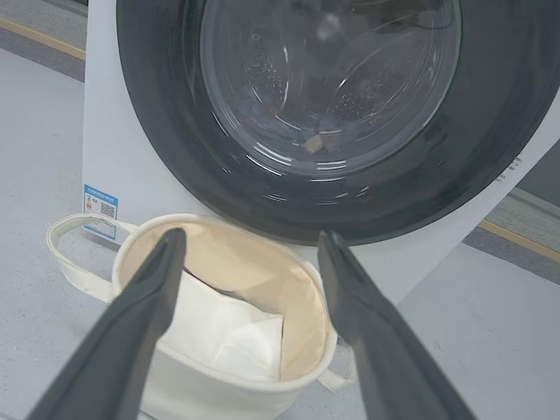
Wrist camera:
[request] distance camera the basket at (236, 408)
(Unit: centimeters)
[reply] It's about 37.6 cm away.
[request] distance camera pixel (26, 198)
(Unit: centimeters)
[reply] It's about 65.6 cm away.
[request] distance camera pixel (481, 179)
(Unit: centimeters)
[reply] It's about 39.0 cm away.
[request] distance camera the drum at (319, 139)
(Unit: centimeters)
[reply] It's about 49.2 cm away.
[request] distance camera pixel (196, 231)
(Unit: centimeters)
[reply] It's about 51.8 cm away.
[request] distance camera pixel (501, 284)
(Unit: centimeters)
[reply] It's about 111.6 cm away.
